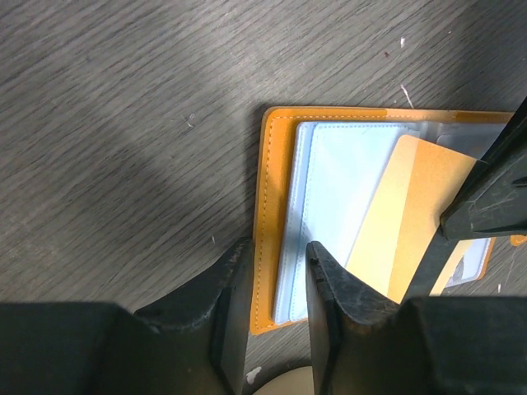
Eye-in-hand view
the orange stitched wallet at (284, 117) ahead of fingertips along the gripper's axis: 2.7 centimeters.
